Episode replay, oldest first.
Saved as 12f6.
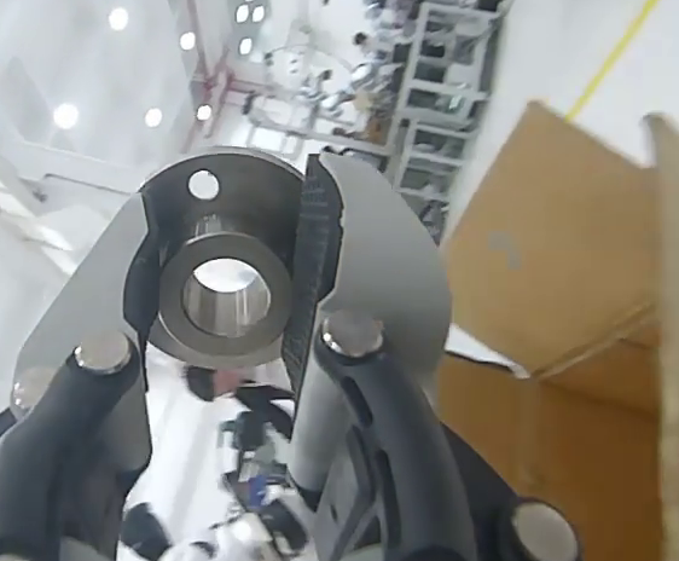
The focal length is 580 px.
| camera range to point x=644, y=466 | 0.53 m |
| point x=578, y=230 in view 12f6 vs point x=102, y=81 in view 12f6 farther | Point x=102, y=81 in view 12f6 |
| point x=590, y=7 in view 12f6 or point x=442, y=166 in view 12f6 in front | Point x=590, y=7 in view 12f6 |
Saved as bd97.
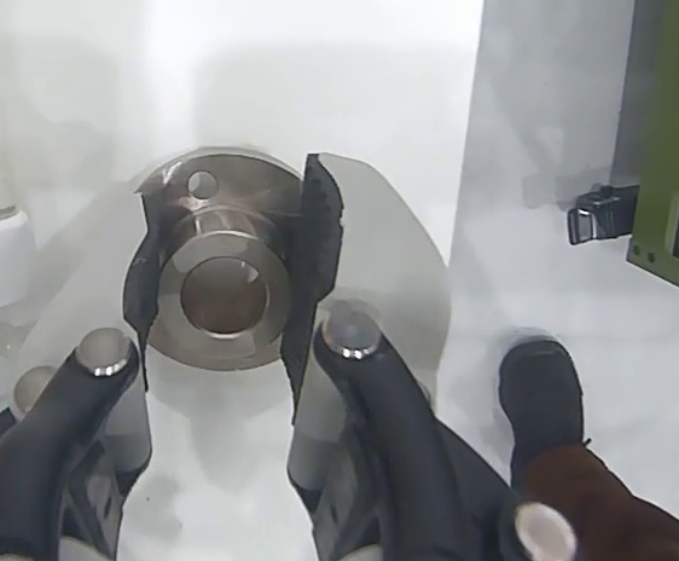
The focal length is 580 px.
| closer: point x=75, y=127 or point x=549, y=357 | Point x=75, y=127 |
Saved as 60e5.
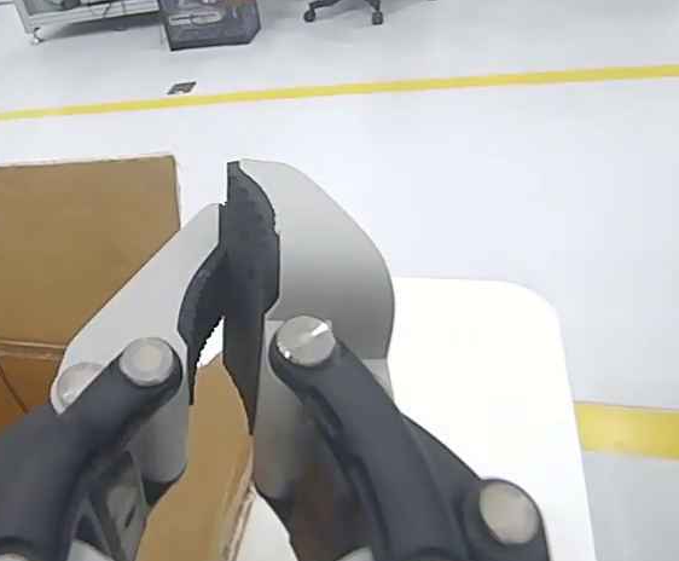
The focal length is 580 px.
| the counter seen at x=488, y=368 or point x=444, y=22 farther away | Point x=444, y=22 |
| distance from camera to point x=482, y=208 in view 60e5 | 1.70 m |
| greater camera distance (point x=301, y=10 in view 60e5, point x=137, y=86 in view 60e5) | Point x=301, y=10 in view 60e5 |
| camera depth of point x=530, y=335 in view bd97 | 0.87 m |
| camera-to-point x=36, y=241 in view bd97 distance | 0.15 m |
